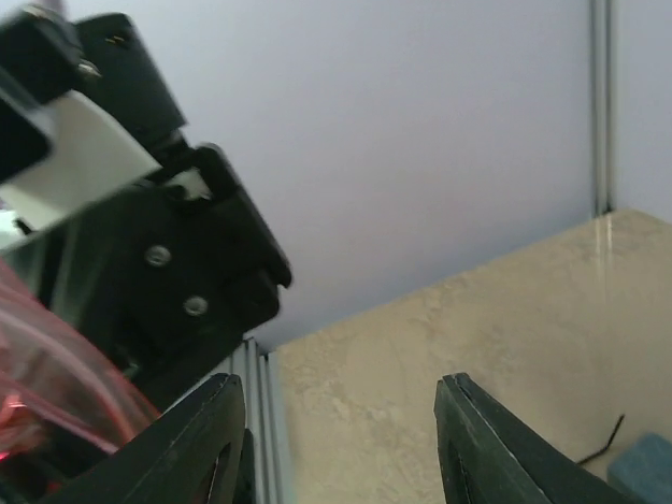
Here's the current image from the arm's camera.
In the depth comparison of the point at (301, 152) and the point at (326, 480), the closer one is the point at (326, 480).
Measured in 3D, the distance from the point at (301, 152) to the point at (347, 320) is 303 millimeters.
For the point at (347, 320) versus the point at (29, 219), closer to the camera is the point at (29, 219).
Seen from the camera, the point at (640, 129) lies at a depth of 684 millimeters.
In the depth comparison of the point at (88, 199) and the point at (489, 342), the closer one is the point at (88, 199).
